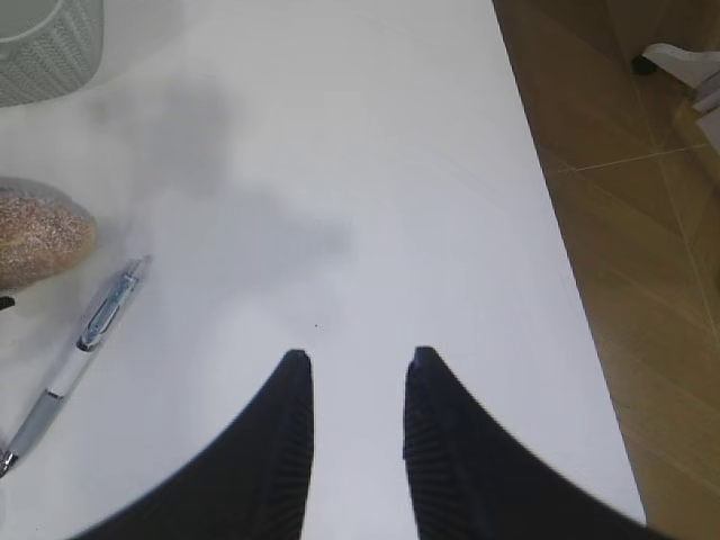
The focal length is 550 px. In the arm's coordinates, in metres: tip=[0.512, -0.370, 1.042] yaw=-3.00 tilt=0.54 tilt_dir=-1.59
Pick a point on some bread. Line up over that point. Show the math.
Bread: pixel (48, 233)
Going straight down, the gripper lands at: (315, 325)
Error right in the picture: about -0.155 m
Error up in the picture: about 0.058 m
Picture right, in the arm's axes = (cos(yaw), sin(yaw)) = (cos(-3.00), sin(-3.00)) = (-0.990, -0.141)
Picture up, in the arm's axes = (-sin(yaw), cos(yaw)) = (0.141, -0.990)
Move = error right * picture right + error up * picture up = -0.155 * (-0.990, -0.141) + 0.058 * (0.141, -0.990) = (0.162, -0.036) m
Target = tip + move = (0.512, -0.370) + (0.162, -0.036) = (0.674, -0.406) m
Length of the move = sqrt(0.162^2 + (-0.036)^2) = 0.166 m
Lined up already (within 0.02 m)? 0.166 >= 0.02, so no
